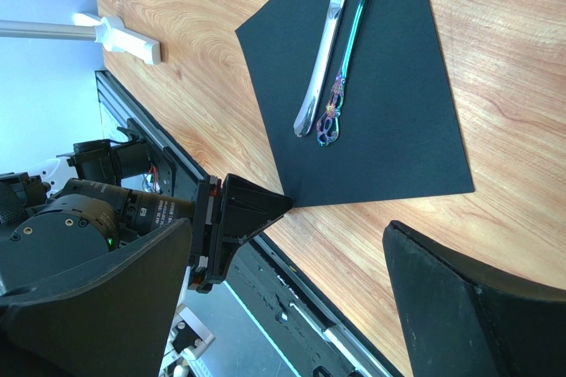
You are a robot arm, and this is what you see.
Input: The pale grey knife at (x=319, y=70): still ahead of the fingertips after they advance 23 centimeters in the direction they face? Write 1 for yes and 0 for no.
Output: 0
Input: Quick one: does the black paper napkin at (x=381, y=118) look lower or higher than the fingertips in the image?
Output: higher
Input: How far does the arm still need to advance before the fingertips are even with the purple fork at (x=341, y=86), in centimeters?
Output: 15.9 centimeters
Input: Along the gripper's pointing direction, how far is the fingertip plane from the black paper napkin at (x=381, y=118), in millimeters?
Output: 124 millimeters
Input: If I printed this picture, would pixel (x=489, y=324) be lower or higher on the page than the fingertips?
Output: lower
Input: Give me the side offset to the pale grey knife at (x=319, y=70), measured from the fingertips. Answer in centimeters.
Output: 2.8 centimeters to the right
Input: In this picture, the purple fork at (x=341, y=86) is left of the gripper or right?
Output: right
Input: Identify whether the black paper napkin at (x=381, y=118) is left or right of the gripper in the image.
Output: right
